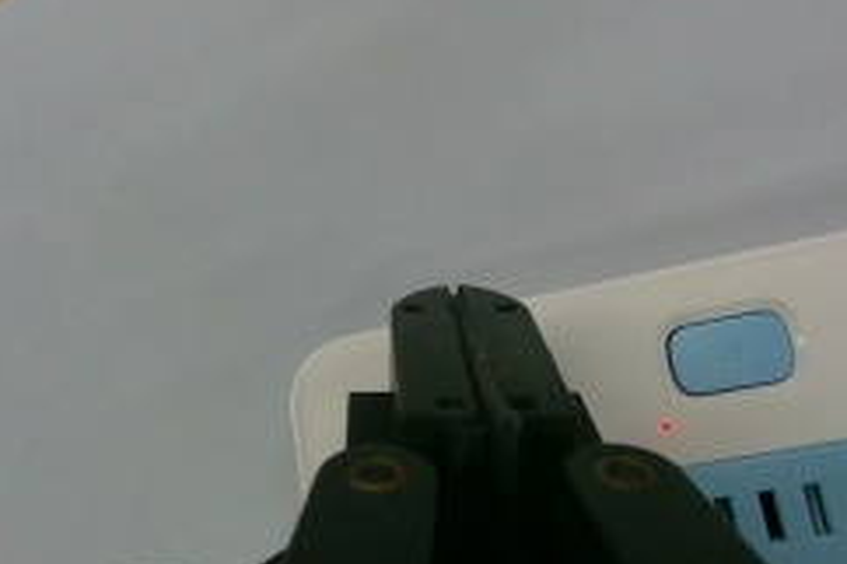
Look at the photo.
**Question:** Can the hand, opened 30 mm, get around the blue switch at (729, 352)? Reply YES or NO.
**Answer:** YES

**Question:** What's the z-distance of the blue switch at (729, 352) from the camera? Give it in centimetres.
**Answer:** ~11.9 cm

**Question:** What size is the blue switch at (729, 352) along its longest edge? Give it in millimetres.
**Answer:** ~19 mm

